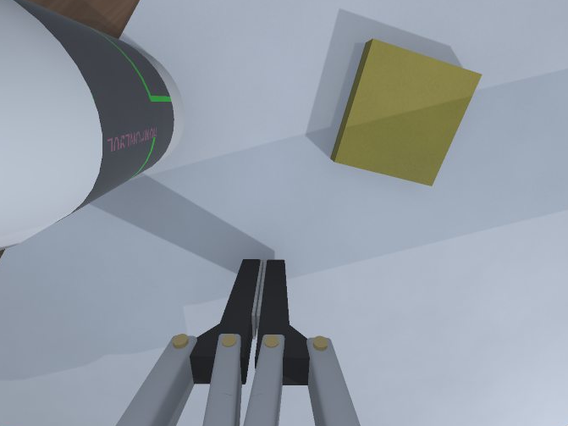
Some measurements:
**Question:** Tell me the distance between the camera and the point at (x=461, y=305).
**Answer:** 16.0 cm

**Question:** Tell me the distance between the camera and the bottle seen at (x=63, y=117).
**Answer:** 4.5 cm

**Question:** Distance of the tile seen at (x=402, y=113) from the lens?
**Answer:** 11.2 cm

